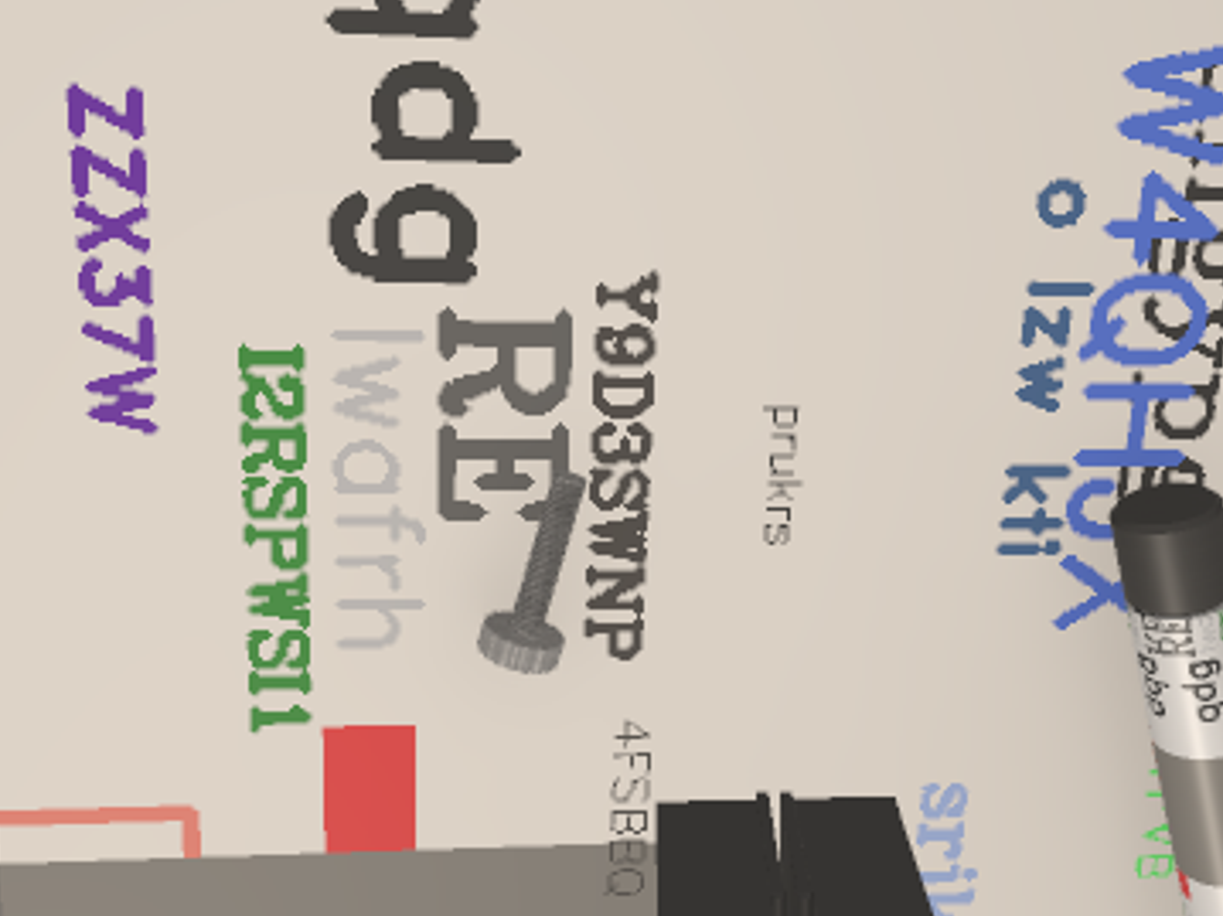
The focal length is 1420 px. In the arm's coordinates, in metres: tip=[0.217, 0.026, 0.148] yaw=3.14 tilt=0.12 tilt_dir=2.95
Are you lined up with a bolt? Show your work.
Bolt: pixel (536, 590)
Going straight down, the gripper lands at: (656, 546)
Gap right in the image ~ -0.018 m
Gap up in the image ~ -0.002 m
Image right, in the arm's axes = (cos(yaw), sin(yaw)) = (cos(3.14), sin(3.14)) = (-1.000, 0.002)
Image up, in the arm's axes = (-sin(yaw), cos(yaw)) = (-0.002, -1.000)
Move = gap right * image right + gap up * image up = -0.018 * (-1.000, 0.002) + (-0.002) * (-0.002, -1.000) = (0.018, 0.002) m
New position = tip + move = (0.217, 0.026) + (0.018, 0.002) = (0.235, 0.028) m
Length of the move = sqrt(0.018**2 + 0.002**2) = 0.018 m
Lined up (within 0.02 m)? 0.018 < 0.02, so yes
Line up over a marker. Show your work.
Marker: pixel (1211, 750)
Going straight down, the gripper lands at: (656, 546)
Gap right in the image ~ 0.081 m
Gap up in the image ~ -0.032 m
Image right, in the arm's axes = (cos(yaw), sin(yaw)) = (cos(3.14), sin(3.14)) = (-1.000, 0.002)
Image up, in the arm's axes = (-sin(yaw), cos(yaw)) = (-0.002, -1.000)
Move = gap right * image right + gap up * image up = 0.081 * (-1.000, 0.002) + (-0.032) * (-0.002, -1.000) = (-0.081, 0.032) m
New position = tip + move = (0.217, 0.026) + (-0.081, 0.032) = (0.136, 0.058) m
Length of the move = sqrt((-0.081)**2 + 0.032**2) = 0.087 m
Lined up before moving (within 0.02 m)? 0.087 >= 0.02, so no
